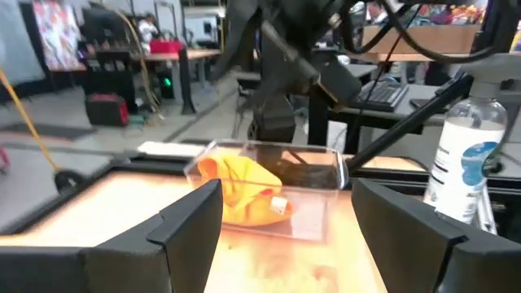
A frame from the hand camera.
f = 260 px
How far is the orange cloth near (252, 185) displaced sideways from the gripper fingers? For the orange cloth: 2.6 cm to the left.
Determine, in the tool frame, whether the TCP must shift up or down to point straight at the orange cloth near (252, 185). Shift down.
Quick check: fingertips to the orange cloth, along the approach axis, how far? Roughly 25.5 cm ahead of the tips.
